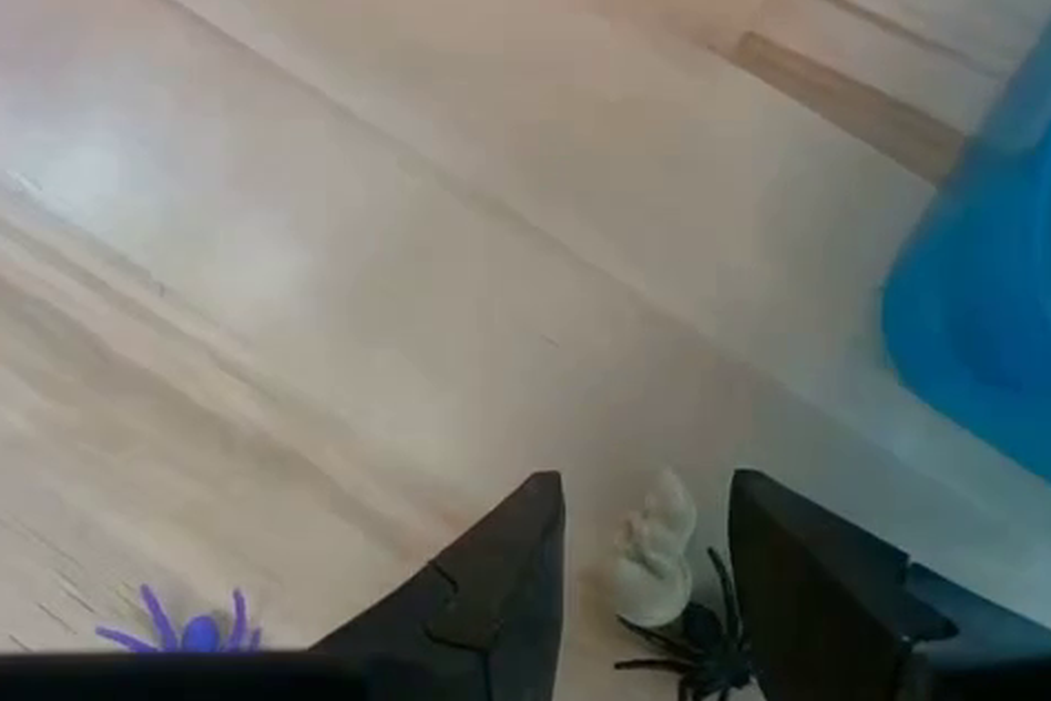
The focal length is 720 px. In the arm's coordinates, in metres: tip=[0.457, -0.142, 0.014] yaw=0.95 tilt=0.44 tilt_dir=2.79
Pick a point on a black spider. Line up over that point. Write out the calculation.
Black spider: pixel (701, 642)
Going straight down, the gripper lands at: (660, 488)
Error right in the image ≈ 0.007 m
Error up in the image ≈ -0.027 m
Image right, in the arm's axes = (cos(yaw), sin(yaw)) = (cos(0.95), sin(0.95)) = (0.582, 0.813)
Image up, in the arm's axes = (-sin(yaw), cos(yaw)) = (-0.813, 0.582)
Move = error right × image right + error up × image up = 0.007 × (0.582, 0.813) + (-0.027) × (-0.813, 0.582) = (0.026, -0.010) m
Target = tip + move = (0.457, -0.142) + (0.026, -0.010) = (0.483, -0.152) m
Length of the move = √(0.026² + (-0.010)²) = 0.028 m
Lined up to begin with (within 0.02 m)? 0.028 ≥ 0.02, so no
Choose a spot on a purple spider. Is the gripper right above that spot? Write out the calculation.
Purple spider: pixel (194, 631)
Going straight down, the gripper lands at: (660, 488)
Error right in the image ≈ -0.086 m
Error up in the image ≈ -0.027 m
Image right, in the arm's axes = (cos(yaw), sin(yaw)) = (cos(0.95), sin(0.95)) = (0.582, 0.813)
Image up, in the arm's axes = (-sin(yaw), cos(yaw)) = (-0.813, 0.582)
Move = error right × image right + error up × image up = -0.086 × (0.582, 0.813) + (-0.027) × (-0.813, 0.582) = (-0.028, -0.086) m
Target = tip + move = (0.457, -0.142) + (-0.028, -0.086) = (0.429, -0.228) m
Length of the move = √((-0.028)² + (-0.086)²) = 0.090 m
Lined up (within 0.02 m)? 0.090 ≥ 0.02, so no
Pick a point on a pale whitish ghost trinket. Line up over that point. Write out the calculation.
Pale whitish ghost trinket: pixel (650, 560)
Going straight down, the gripper lands at: (660, 488)
Error right in the image ≈ -0.002 m
Error up in the image ≈ -0.013 m
Image right, in the arm's axes = (cos(yaw), sin(yaw)) = (cos(0.95), sin(0.95)) = (0.582, 0.813)
Image up, in the arm's axes = (-sin(yaw), cos(yaw)) = (-0.813, 0.582)
Move = error right × image right + error up × image up = -0.002 × (0.582, 0.813) + (-0.013) × (-0.813, 0.582) = (0.009, -0.009) m
Target = tip + move = (0.457, -0.142) + (0.009, -0.009) = (0.466, -0.151) m
Length of the move = √(0.009² + (-0.009)²) = 0.013 m
Lined up to begin with (within 0.02 m)? 0.013 < 0.02, so yes
